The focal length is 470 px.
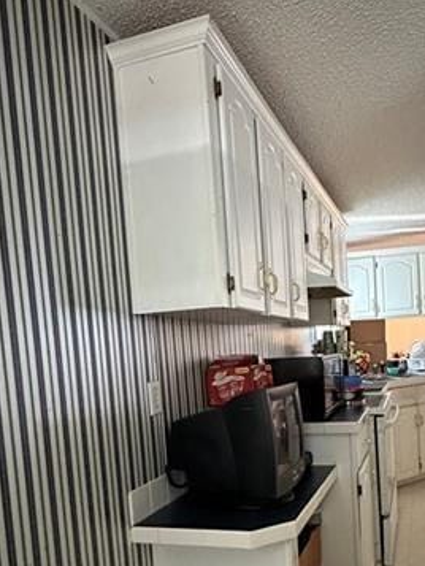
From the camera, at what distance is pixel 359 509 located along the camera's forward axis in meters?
1.91

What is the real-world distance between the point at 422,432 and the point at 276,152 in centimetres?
292

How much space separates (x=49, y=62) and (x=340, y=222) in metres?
2.44

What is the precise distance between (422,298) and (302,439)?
331 cm

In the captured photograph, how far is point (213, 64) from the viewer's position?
62.5 inches

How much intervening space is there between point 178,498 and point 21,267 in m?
0.96

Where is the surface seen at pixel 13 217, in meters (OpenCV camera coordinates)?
(-0.44, -0.13, 1.25)

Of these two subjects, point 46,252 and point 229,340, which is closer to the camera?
point 46,252

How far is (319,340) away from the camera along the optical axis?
384cm

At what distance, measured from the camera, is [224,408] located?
1.53m

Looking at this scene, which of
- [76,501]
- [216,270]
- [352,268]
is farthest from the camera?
[352,268]

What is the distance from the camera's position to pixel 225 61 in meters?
1.65

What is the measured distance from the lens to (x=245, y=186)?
5.65 ft

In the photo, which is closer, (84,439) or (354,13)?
(84,439)

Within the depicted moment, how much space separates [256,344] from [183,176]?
1.34 metres

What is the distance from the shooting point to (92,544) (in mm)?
1263

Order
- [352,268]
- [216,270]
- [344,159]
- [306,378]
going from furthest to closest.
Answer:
[352,268], [344,159], [306,378], [216,270]

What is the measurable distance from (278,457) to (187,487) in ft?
1.32

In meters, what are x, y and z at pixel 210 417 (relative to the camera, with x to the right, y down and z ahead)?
(0.00, 0.46, 1.54)

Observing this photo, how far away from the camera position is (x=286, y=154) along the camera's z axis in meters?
2.27

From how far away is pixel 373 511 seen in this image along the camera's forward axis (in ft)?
7.23

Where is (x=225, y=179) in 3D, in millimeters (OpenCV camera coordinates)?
(64, -297, 1565)

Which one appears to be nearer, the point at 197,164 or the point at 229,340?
the point at 197,164
